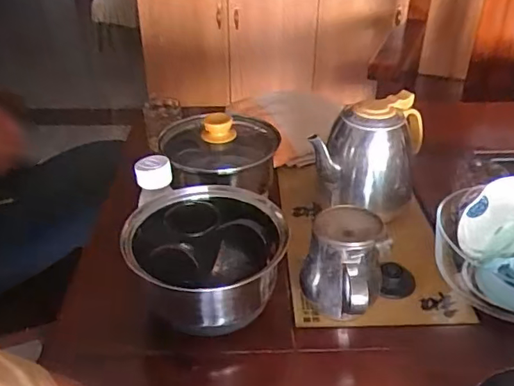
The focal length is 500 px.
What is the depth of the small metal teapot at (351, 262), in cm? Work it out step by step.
Endpoints: (358, 207), (331, 318)
Real size ≈ 12.0 cm
Size in the image = √((358 − 331)² + (318 − 207)²) = 114 px
Depth = focal length × real size / size in the image = 500 × 12.0 / 114 = 52.6 cm
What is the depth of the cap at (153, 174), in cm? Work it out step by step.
Endpoints: (134, 172), (171, 172)
Real size ≈ 4.5 cm
Size in the image = 171 − 134 = 37 px
Depth = focal length × real size / size in the image = 500 × 4.5 / 37 = 60.8 cm
